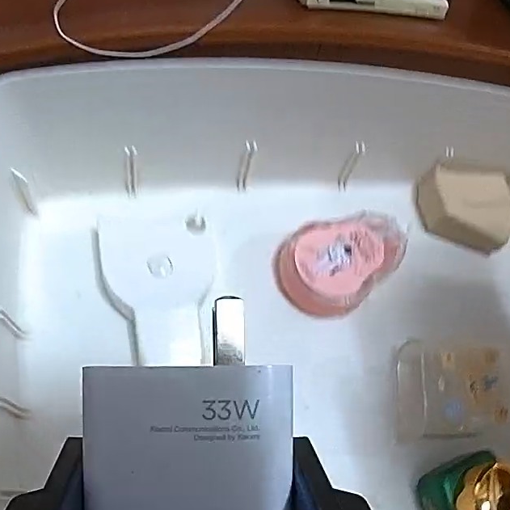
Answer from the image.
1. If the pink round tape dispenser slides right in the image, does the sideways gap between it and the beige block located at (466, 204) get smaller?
Yes
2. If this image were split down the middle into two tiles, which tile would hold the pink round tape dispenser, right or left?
Right
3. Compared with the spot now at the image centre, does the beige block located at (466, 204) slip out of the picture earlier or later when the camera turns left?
Earlier
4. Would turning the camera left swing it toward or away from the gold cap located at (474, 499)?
Away from
